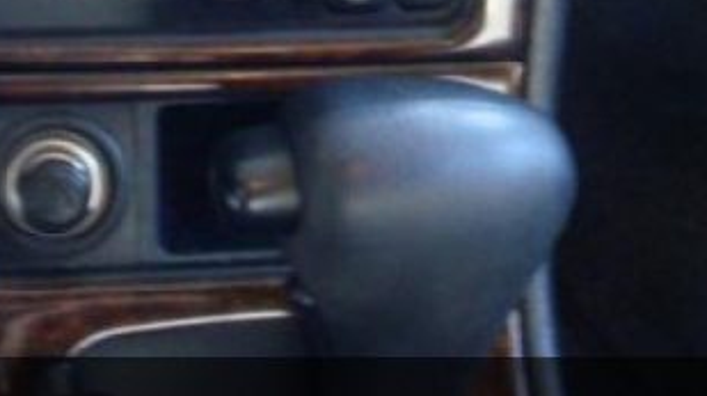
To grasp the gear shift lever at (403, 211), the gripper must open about 8 cm.
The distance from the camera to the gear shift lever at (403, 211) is 97 cm.
